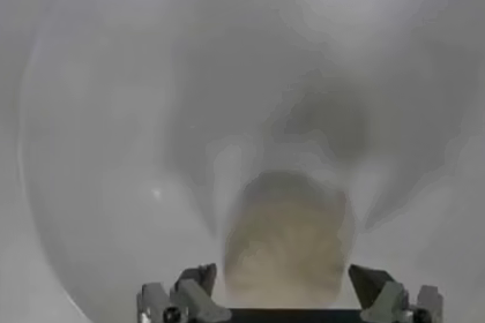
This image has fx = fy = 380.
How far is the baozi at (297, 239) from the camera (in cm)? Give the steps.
True size ≈ 8.6 cm
Opposite edges: (225, 239), (351, 239)
Apparent size = 351 - 225 = 126 px
Distance = focal length * true size / apparent size = 380 * 8.6 / 126 = 25.9 cm
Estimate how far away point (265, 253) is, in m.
0.257
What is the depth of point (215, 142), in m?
0.240
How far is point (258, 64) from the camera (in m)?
0.237
